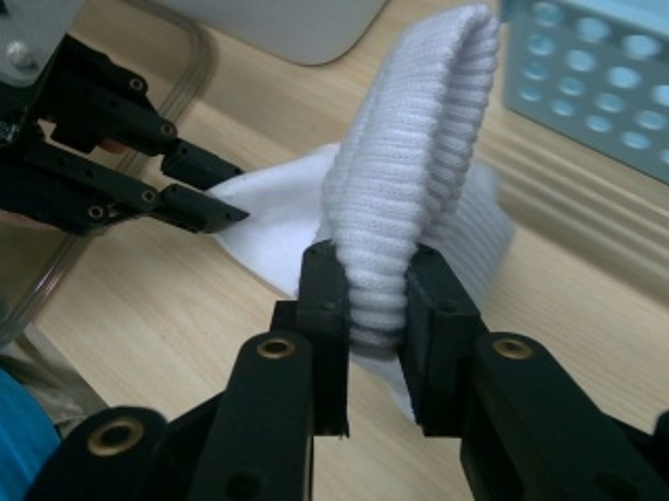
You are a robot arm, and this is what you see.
[request] How far away from the viewer does the surface at (x=7, y=462) sit (m)? Just the number.
[reply] 0.253
[request] How far does the surface at (x=356, y=51) lie from the point of view of this shot (m)? Just the number.
[reply] 0.247
[request] I'd like to know which is nearer the camera: the surface at (x=187, y=239) or the ribbed cuff @ (x=410, y=178).
[reply] ribbed cuff @ (x=410, y=178)
[request] So how much further back is the surface at (x=205, y=247) than the surface at (x=111, y=207), then (m)? Just the number.
[reply] 0.057
[request] At what distance from the camera does the surface at (x=130, y=343) appear (m)? Just the number.
[reply] 0.231
[request] Give an estimate of the distance between the surface at (x=187, y=239) and the ribbed cuff @ (x=410, y=178). I need it in m. Just the number.
[reply] 0.180
[request] dist the surface at (x=111, y=207) to the surface at (x=356, y=51) (m)? Just the number.
[reply] 0.152
